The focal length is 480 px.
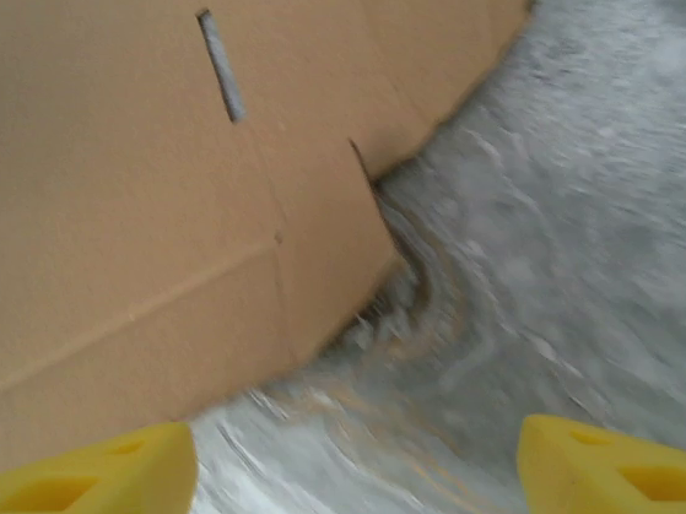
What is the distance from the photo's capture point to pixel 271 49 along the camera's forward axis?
0.184 metres

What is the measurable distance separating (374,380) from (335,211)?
5.6 centimetres

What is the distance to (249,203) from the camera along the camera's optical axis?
0.567 feet

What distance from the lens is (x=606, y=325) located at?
0.401 feet

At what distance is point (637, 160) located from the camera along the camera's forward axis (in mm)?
128

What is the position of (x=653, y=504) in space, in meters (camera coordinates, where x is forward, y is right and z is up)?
(0.060, 0.040, -0.032)

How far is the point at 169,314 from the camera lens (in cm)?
17.5

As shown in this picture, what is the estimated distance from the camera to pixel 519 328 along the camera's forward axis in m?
0.130

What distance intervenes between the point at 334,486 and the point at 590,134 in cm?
12.6

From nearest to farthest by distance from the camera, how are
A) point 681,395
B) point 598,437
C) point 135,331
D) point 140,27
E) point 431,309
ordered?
point 598,437
point 681,395
point 431,309
point 135,331
point 140,27

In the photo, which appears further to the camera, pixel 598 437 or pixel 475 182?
pixel 475 182

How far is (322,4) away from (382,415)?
14.8 cm

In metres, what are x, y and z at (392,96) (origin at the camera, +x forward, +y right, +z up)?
(0.160, 0.016, 0.054)

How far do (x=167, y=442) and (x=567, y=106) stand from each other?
13.4cm

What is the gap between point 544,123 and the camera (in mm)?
139

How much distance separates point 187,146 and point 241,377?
0.306 feet

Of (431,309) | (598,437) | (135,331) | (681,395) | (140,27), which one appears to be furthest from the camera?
(140,27)

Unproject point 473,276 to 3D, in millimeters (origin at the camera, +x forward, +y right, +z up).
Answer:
(138, 38, -6)

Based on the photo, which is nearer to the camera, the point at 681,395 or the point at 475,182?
the point at 681,395

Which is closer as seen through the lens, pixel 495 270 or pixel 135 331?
pixel 495 270

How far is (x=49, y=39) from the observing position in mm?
241

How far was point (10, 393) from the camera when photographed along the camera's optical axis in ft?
0.651

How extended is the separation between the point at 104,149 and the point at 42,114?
0.051 meters
